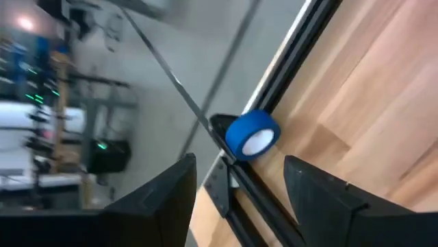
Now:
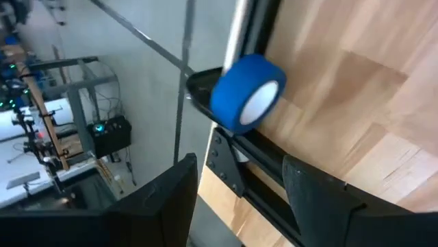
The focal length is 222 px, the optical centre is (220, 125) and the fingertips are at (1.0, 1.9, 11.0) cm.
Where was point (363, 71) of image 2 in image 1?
[327, 139]
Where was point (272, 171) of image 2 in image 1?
[256, 199]
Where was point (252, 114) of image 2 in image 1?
[252, 148]
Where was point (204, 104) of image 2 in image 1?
[220, 135]
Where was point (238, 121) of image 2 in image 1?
[241, 149]
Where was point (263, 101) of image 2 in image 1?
[261, 141]
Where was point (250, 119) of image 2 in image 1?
[250, 151]
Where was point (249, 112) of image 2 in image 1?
[250, 146]
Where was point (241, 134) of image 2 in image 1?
[240, 162]
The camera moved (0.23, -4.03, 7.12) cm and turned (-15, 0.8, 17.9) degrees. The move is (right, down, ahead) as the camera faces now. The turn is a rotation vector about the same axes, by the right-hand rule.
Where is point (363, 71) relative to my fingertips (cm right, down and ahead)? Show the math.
Same point in image 1: (327, 139)
Lens distortion: small
With the camera's turn undone = (327, 139) rotated by (15, -0.8, -17.9) degrees = (317, 47)
Disparity in x = 317 - 363 = -46 px
Pixels from centre = 317 - 220 = 97 px
Depth = (focal length × move right - pixels from centre × move ahead) / disparity = (222 × 0.23 - 97 × 7.12) / (-46) = (51.06 - 690.64) / (-46) = -639.58 / (-46) = 13.9 cm
Right of the camera = (x - centre x) × depth / focal length = (363 - 220) × 13.9 / 222 = 9.0 cm
Down from the camera = (y - centre y) × depth / focal length = (71 - 125) × 13.9 / 222 = -3.4 cm
Offset = (right, down, depth) - fingertips = (9.0, -3.4, 13.9) - (1.0, 1.9, 11.0) = (8.0, -5.3, 2.9) cm
Would the fingertips close on that exact spot? no
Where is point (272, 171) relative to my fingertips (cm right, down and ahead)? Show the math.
Same point in image 1: (256, 199)
Lens distortion: small
With the camera's turn undone = (256, 199) rotated by (15, -0.8, -17.9) degrees = (263, 126)
Disparity in y = 126 - 171 = -45 px
Pixels from centre = 126 - 125 = 1 px
Depth = (focal length × move down - pixels from centre × move ahead) / disparity = (222 × (-4.03) - 1 × 7.12) / (-45) = (-894.66 - 7.12) / (-45) = -901.78 / (-45) = 20.0 cm
Right of the camera = (x - centre x) × depth / focal length = (272 - 220) × 20.0 / 222 = 4.7 cm
Down from the camera = (y - centre y) × depth / focal length = (171 - 125) × 20.0 / 222 = 4.1 cm
Offset = (right, down, depth) - fingertips = (4.7, 4.1, 20.0) - (1.0, 1.9, 11.0) = (3.7, 2.2, 9.0) cm
Would the fingertips close on that exact spot? no
